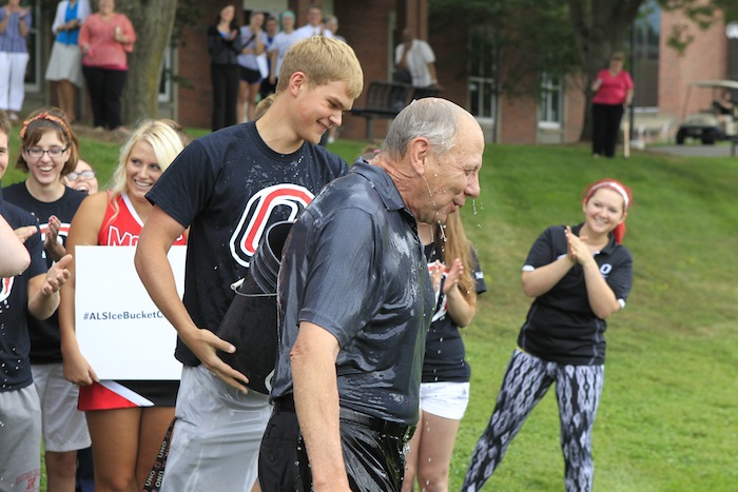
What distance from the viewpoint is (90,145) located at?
13.6 metres

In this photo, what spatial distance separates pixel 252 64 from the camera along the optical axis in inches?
704

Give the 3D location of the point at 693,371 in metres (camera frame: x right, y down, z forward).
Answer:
(3.43, 1.33, 11.59)

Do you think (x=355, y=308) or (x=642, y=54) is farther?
(x=642, y=54)

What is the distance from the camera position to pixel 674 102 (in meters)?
50.3

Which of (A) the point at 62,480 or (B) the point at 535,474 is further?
(B) the point at 535,474

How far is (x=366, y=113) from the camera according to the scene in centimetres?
1864

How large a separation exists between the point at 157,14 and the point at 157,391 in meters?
11.0

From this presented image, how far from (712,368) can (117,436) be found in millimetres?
8487

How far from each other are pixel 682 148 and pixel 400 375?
3808 cm

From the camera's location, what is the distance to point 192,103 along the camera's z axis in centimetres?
2589

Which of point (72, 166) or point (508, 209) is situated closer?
point (72, 166)

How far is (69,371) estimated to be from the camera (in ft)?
16.1

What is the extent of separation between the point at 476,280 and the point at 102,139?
9549mm

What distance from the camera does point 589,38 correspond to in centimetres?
2552

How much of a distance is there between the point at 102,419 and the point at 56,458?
78 centimetres

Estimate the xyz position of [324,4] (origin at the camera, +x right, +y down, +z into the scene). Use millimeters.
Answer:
(-1162, -6264, 28422)

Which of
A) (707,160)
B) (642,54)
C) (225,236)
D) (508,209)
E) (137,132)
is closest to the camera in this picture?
(225,236)

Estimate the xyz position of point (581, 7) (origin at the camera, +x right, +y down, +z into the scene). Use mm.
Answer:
(4981, -5587, 25688)

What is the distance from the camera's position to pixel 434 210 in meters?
3.14

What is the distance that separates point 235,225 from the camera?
404 cm

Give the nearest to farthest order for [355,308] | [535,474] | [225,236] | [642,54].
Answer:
[355,308] → [225,236] → [535,474] → [642,54]

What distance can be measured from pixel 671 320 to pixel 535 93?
20.8 metres
